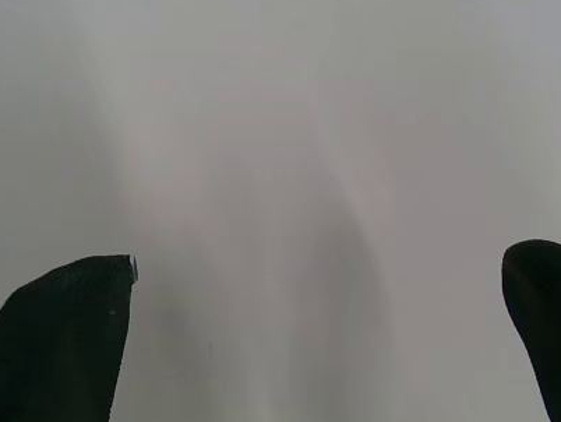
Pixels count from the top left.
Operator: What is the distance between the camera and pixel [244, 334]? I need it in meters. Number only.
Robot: 0.135
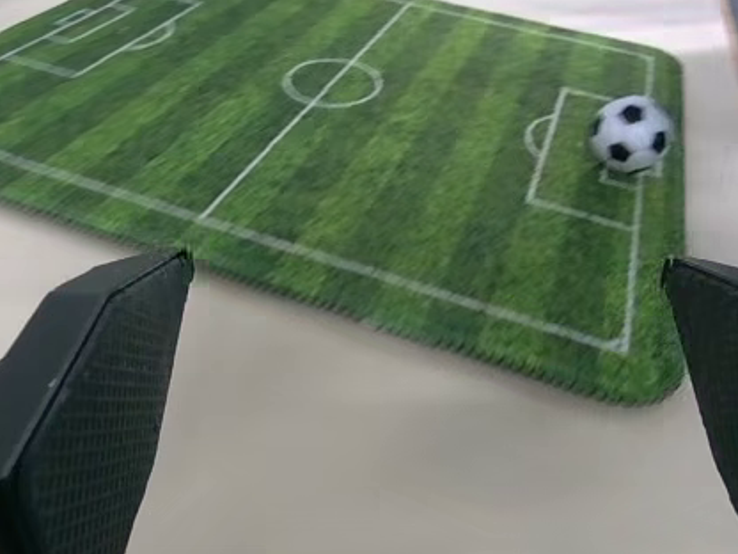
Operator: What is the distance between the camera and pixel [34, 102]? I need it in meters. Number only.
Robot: 0.219
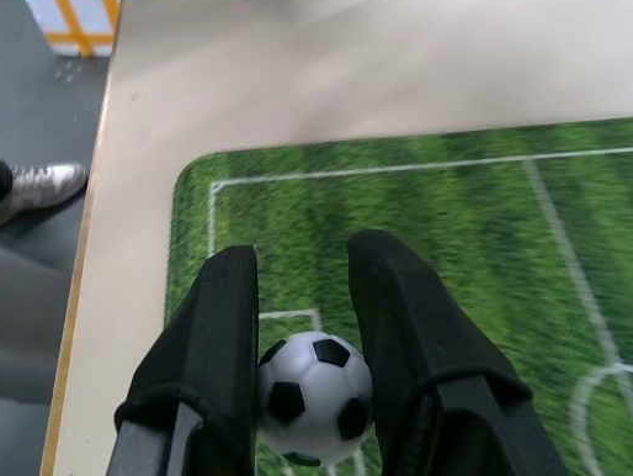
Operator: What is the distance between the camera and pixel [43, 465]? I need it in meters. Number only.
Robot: 0.115
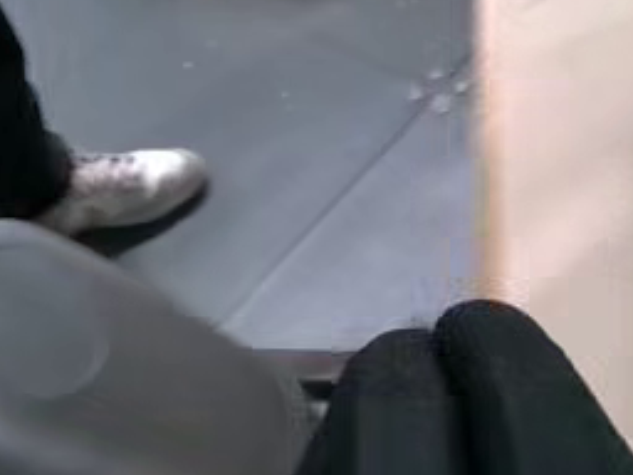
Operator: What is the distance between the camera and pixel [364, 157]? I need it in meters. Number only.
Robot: 0.977
